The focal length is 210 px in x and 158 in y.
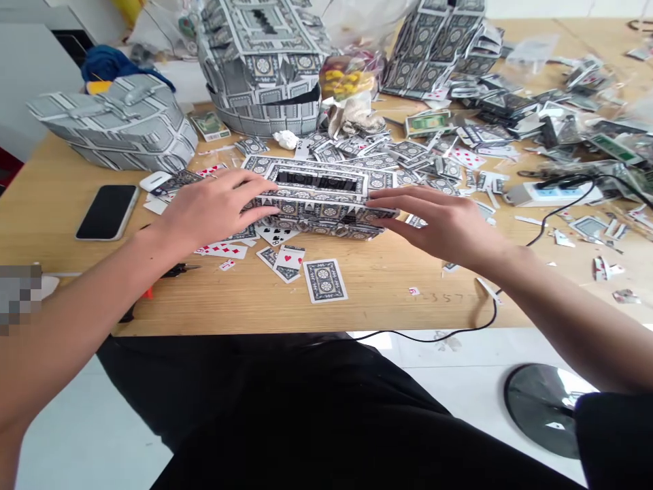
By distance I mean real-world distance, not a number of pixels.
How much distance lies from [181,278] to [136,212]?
0.20m

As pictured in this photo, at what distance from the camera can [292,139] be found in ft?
1.44

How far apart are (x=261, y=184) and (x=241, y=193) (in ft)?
0.09

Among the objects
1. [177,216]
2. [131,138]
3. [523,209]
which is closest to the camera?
[177,216]

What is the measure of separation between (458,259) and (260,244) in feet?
0.89

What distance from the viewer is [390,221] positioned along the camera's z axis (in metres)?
0.28

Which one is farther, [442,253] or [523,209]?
[523,209]

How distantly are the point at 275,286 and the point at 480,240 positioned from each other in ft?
0.87

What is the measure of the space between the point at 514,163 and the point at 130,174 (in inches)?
31.29

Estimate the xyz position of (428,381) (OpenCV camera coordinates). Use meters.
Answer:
(0.421, 0.775, 0.991)

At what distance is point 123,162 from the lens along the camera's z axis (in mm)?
360

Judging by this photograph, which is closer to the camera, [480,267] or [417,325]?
[480,267]

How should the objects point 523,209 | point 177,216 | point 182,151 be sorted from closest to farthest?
point 177,216, point 182,151, point 523,209

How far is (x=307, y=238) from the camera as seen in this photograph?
36.9 centimetres

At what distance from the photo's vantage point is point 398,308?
1.123 feet

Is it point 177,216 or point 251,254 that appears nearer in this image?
point 177,216

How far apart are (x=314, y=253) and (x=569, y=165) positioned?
593mm

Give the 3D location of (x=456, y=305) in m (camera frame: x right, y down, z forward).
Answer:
(0.192, 0.122, 0.360)

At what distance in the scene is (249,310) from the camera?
1.004ft

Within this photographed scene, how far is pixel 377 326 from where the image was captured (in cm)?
32.6

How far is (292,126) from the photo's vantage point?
44.7cm

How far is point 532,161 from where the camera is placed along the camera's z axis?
0.53m

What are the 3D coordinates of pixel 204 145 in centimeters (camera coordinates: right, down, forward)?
(-27.3, -29.2, 43.4)
